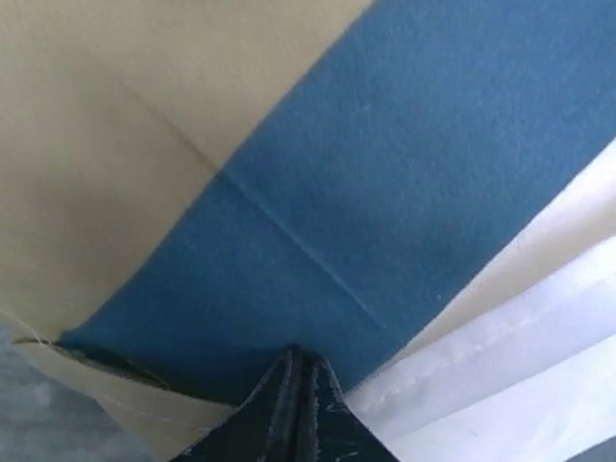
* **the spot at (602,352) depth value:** 20.3 centimeters
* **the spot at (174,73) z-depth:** 14.9 centimeters
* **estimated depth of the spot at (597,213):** 18.5 centimeters
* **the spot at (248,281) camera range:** 16.6 centimeters
